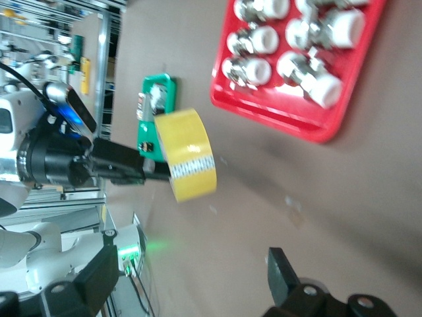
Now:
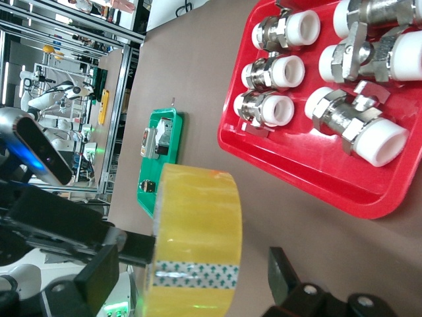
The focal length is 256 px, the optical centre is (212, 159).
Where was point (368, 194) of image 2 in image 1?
[319, 127]
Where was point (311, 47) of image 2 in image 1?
[281, 20]
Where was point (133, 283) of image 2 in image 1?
[141, 232]
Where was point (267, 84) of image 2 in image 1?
[250, 51]
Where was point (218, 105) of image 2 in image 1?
[208, 70]
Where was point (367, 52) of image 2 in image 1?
[319, 28]
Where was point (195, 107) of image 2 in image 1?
[187, 72]
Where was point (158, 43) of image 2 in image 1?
[142, 10]
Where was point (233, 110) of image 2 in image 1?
[222, 73]
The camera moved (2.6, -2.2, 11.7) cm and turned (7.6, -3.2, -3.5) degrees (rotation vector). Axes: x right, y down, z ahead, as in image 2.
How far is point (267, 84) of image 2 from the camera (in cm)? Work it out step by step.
Same point in image 1: (250, 51)
Lens distortion: small
Without the rotation = (250, 51) rotated by (-7.6, 3.2, 3.5) degrees = (268, 91)
Parallax in y = 91 - 84 = 7 px, too small to triangulate
Depth by eye: about 37.5 cm
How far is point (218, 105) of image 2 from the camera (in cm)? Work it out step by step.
Same point in image 1: (208, 70)
Lens distortion: small
Without the rotation = (208, 70) rotated by (-7.6, 3.2, 3.5) degrees = (226, 107)
Parallax in x = 226 - 218 = 8 px, too small to triangulate
Depth by eye: about 56.9 cm
